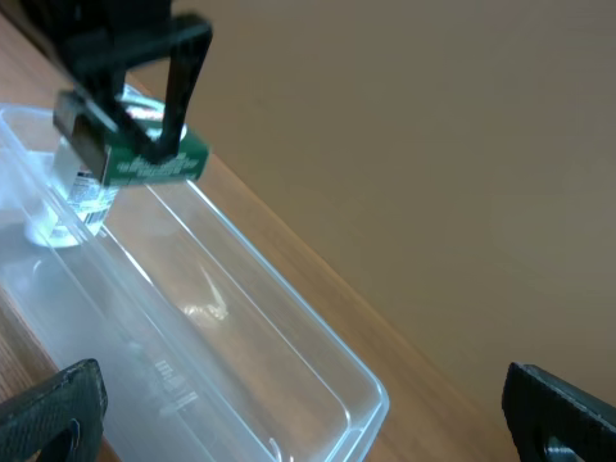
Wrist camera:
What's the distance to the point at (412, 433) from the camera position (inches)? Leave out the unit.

17.7

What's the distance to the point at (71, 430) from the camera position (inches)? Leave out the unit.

3.2

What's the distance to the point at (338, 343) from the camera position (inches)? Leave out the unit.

11.8

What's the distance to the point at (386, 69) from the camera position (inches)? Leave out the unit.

22.9

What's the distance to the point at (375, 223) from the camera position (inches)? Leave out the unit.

24.7

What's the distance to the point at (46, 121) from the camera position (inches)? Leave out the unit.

11.9

